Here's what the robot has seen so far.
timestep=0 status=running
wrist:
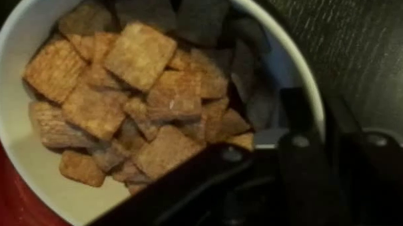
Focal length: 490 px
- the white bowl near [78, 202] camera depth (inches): 7.9
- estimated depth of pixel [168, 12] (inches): 6.8
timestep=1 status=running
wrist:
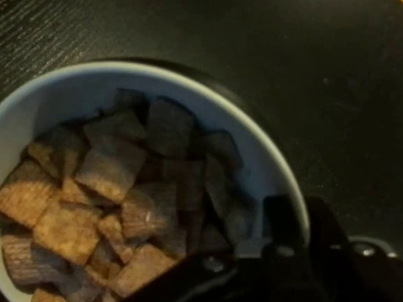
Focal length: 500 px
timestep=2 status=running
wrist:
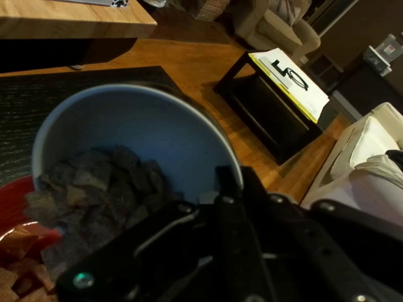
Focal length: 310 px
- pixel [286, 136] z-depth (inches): 94.9
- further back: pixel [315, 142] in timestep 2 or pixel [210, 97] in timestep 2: pixel [315, 142] in timestep 2
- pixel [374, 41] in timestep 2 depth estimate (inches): 180.7
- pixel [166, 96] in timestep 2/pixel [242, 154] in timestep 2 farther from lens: pixel [242, 154] in timestep 2
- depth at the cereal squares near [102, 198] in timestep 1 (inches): 7.2
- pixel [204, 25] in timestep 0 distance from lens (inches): 6.8
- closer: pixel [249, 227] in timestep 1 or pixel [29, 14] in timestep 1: pixel [249, 227] in timestep 1
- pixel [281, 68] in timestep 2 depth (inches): 97.6
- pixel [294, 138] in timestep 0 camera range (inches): 5.1
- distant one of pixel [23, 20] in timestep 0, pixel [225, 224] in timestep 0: pixel [23, 20] in timestep 0
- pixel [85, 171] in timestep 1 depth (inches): 7.1
